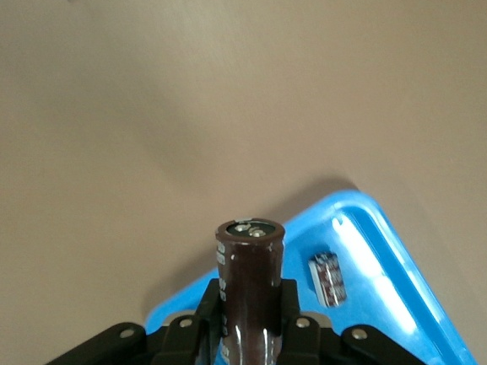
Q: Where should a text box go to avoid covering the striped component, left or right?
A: Left
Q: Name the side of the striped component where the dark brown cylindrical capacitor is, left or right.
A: Left
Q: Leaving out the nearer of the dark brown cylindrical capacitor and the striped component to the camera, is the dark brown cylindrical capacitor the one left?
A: No
